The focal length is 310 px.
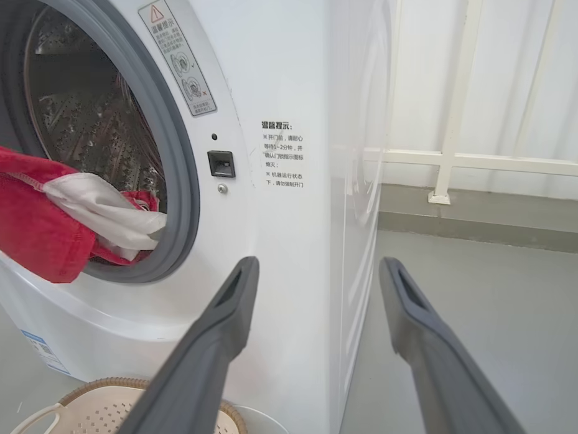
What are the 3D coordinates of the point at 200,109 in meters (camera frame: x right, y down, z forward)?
(-0.068, -0.082, 0.235)

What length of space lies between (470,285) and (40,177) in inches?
32.95

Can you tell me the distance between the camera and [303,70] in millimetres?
178

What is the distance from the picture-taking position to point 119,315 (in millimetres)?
421

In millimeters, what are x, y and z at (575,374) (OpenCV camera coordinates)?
(518, 286, 503)

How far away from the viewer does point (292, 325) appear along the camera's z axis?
0.283 meters

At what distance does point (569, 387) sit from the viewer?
484 millimetres

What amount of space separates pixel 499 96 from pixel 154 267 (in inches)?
40.10

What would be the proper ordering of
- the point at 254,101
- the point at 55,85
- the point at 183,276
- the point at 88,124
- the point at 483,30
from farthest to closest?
the point at 483,30
the point at 88,124
the point at 55,85
the point at 183,276
the point at 254,101

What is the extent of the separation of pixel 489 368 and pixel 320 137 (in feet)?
1.911

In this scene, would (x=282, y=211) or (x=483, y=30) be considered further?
(x=483, y=30)

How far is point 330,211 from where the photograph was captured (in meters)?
0.219

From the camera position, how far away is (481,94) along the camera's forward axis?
873mm

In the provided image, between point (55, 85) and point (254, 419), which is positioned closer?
point (254, 419)

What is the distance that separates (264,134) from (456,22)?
910 millimetres

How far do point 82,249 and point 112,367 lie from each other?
281mm

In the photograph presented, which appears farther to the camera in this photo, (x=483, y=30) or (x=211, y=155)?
(x=483, y=30)

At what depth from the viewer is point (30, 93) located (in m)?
0.397

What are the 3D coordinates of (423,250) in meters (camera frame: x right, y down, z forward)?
(0.392, 0.098, 0.875)

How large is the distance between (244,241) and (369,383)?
412 mm

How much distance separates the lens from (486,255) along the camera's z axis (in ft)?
2.711

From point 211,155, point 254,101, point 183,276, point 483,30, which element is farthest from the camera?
point 483,30

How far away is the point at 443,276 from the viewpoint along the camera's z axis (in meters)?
0.768
